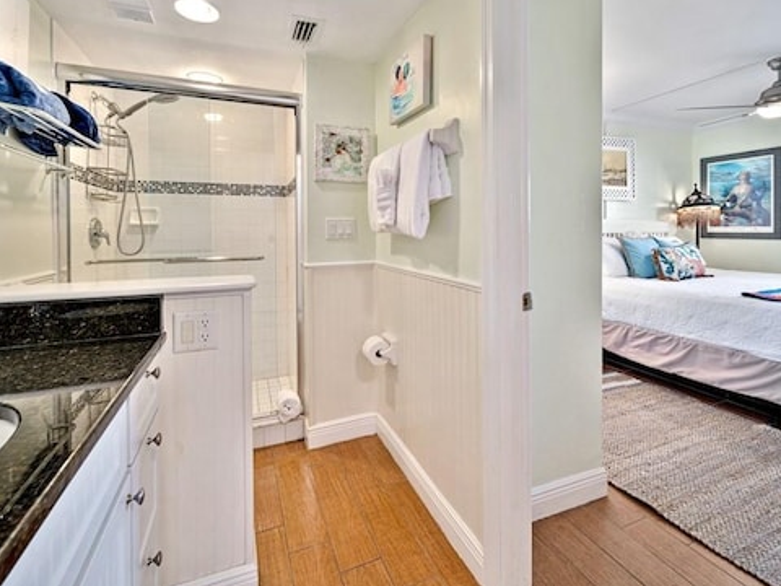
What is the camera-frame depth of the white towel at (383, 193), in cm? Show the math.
Opposite edges: (385, 150), (379, 232)
True size across the view: about 36.0 cm
Apparent size = sqrt((385 - 379)^2 + (232 - 150)^2) = 82 px
Focal length: about 380 px
Distance from the camera = focal length * true size / apparent size = 380 * 36.0 / 82 = 166.8 cm
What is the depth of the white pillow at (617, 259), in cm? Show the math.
Opposite edges: (614, 237), (614, 278)
True size across the view: about 35.1 cm
Apparent size = 278 - 237 = 41 px
Distance from the camera = focal length * true size / apparent size = 380 * 35.1 / 41 = 325.3 cm
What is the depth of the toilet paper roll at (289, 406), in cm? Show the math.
Opposite edges: (286, 389), (286, 423)
True size across the view: about 18.7 cm
Apparent size = 423 - 389 = 34 px
Distance from the camera = focal length * true size / apparent size = 380 * 18.7 / 34 = 209.0 cm
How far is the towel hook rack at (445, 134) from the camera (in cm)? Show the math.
Opposite edges: (452, 118), (452, 155)
True size across the view: about 13.7 cm
Apparent size = 155 - 118 = 37 px
Distance from the camera = focal length * true size / apparent size = 380 * 13.7 / 37 = 140.7 cm
